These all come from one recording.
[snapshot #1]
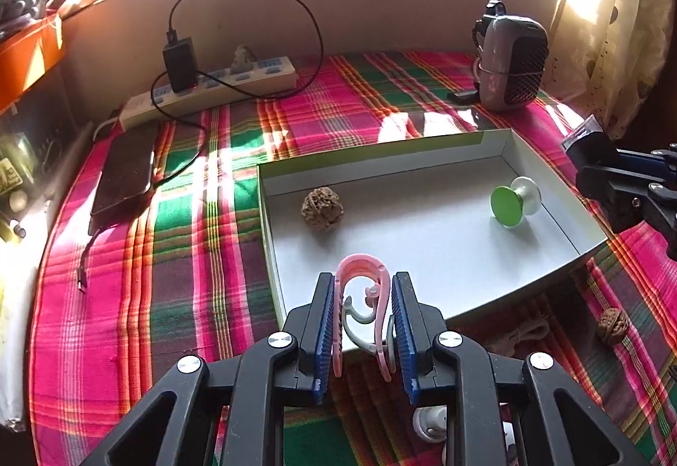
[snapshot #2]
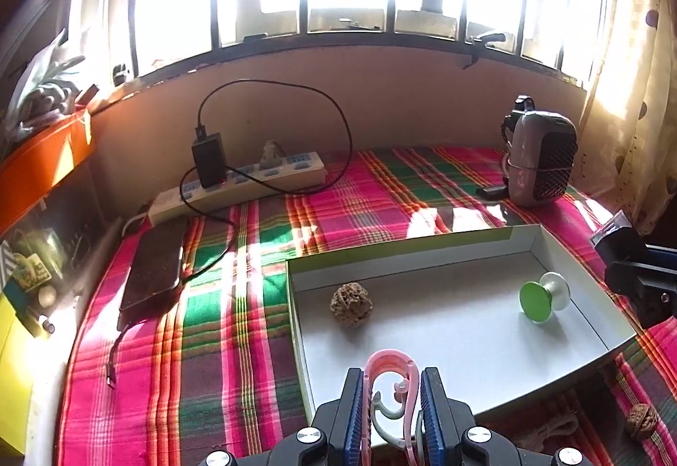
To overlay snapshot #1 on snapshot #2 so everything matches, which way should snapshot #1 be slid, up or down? Down.
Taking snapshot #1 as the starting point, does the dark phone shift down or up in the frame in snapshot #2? Down.
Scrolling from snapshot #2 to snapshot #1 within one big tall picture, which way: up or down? Down.
